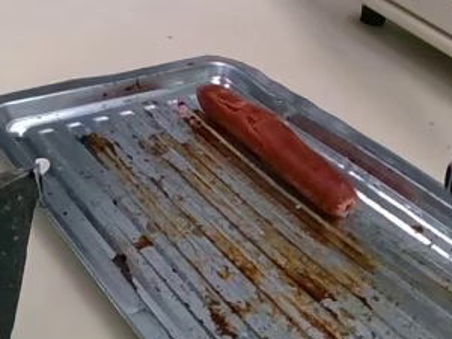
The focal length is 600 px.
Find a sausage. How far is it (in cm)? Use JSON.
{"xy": [273, 148], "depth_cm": 25.4}
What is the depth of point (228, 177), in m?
0.25
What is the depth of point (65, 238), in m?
0.20
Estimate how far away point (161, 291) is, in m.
0.19
